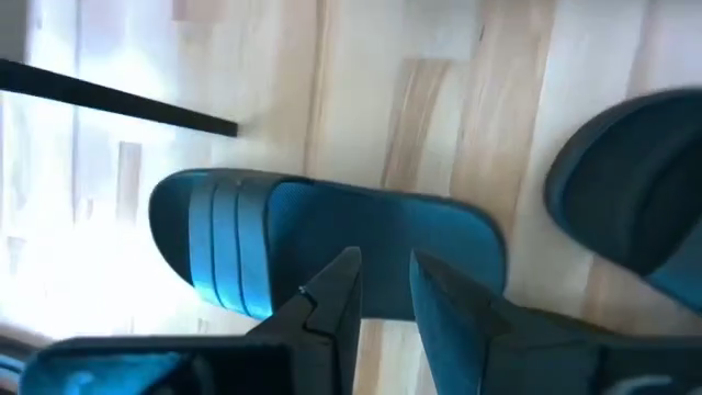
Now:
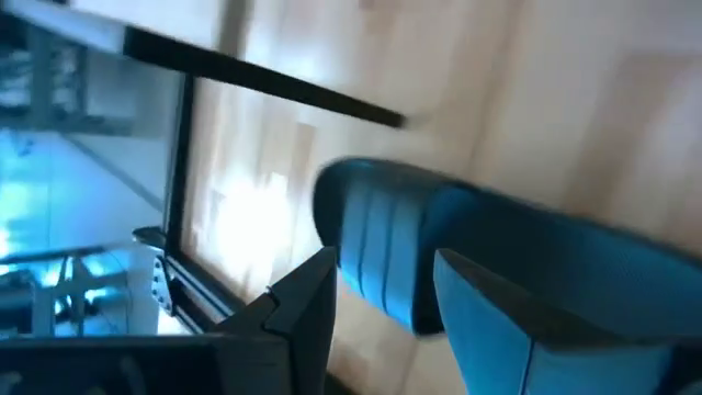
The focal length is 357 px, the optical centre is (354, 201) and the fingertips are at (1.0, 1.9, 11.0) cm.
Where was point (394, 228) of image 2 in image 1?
[240, 230]
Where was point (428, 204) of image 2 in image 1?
[269, 201]
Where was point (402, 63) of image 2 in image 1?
[229, 73]
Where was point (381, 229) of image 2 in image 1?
[228, 233]
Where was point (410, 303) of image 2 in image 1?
[269, 299]
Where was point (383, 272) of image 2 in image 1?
[237, 276]
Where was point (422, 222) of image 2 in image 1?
[266, 219]
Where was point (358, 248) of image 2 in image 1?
[209, 258]
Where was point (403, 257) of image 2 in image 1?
[254, 257]
